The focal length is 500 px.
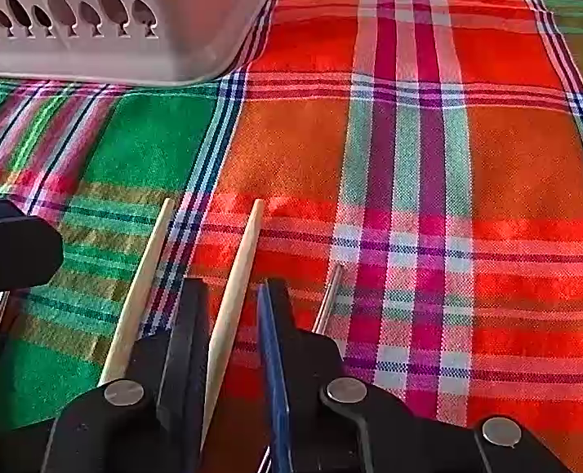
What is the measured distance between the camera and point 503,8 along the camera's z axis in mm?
206

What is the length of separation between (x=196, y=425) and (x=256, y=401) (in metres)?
0.048

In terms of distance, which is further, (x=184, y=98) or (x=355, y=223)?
(x=184, y=98)

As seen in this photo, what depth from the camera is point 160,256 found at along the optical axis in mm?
154

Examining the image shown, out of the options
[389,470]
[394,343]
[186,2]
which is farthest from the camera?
[186,2]

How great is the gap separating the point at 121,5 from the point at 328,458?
7.04 inches

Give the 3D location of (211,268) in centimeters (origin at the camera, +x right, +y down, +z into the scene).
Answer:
(-2.4, 1.0, 15.0)

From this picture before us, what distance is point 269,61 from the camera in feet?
0.650

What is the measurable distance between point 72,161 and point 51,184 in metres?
0.013

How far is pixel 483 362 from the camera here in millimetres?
126

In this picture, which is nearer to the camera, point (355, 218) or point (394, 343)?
point (394, 343)

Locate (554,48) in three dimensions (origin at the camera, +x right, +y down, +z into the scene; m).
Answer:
(0.117, -0.077, 0.187)

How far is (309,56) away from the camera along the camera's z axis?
0.196m

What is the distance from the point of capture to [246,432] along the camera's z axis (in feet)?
0.403

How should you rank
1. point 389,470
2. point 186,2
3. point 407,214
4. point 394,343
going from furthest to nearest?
point 186,2
point 407,214
point 394,343
point 389,470

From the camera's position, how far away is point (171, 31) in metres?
0.182

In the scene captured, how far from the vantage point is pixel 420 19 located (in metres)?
0.205

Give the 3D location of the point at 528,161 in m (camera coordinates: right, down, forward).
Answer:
(0.082, -0.023, 0.157)

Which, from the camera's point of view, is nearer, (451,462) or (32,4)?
(451,462)

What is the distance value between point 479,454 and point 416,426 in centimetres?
1.2

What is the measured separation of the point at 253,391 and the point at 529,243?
0.091 m

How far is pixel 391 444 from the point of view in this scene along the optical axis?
0.240ft

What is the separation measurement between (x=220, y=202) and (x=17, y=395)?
9.0 centimetres
